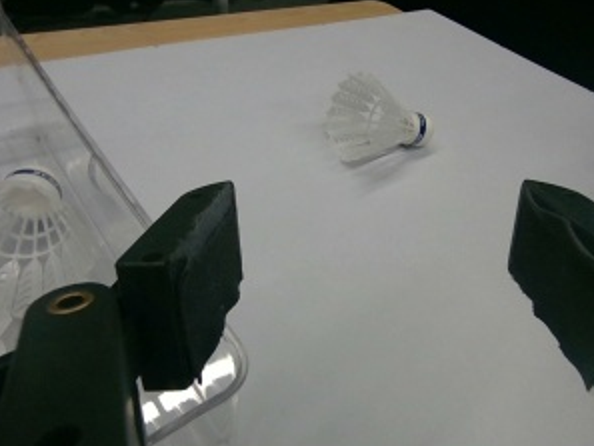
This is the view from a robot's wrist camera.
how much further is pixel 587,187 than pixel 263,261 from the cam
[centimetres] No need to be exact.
9
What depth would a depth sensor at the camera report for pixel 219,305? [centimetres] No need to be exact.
9
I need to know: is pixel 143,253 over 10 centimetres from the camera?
no
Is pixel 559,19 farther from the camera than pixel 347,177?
yes
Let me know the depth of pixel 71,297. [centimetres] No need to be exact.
8
